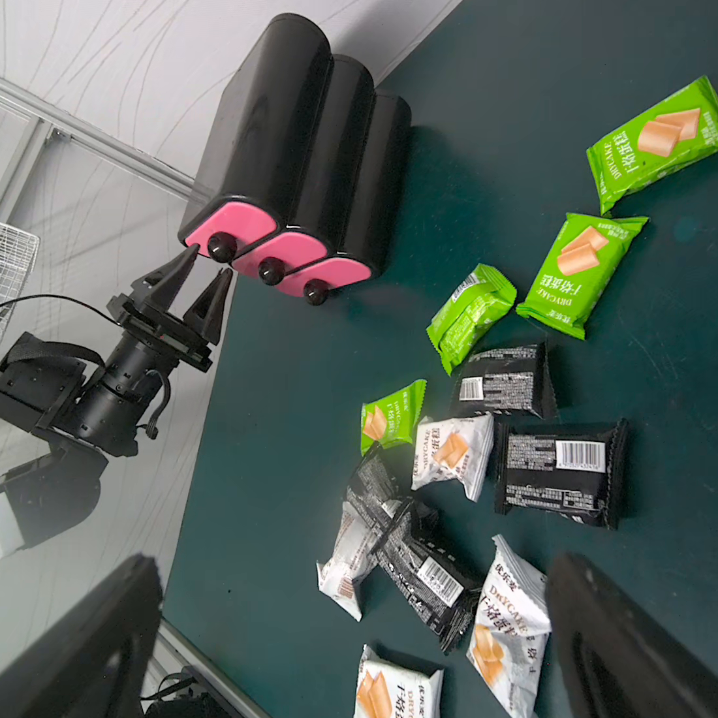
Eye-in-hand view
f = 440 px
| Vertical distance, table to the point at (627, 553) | 0.0 cm |
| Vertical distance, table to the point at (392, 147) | 2.7 cm |
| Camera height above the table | 27.5 cm |
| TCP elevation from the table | 20.7 cm |
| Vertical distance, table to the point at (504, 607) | 1.6 cm |
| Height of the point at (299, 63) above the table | 15.2 cm |
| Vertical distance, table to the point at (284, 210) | 12.1 cm |
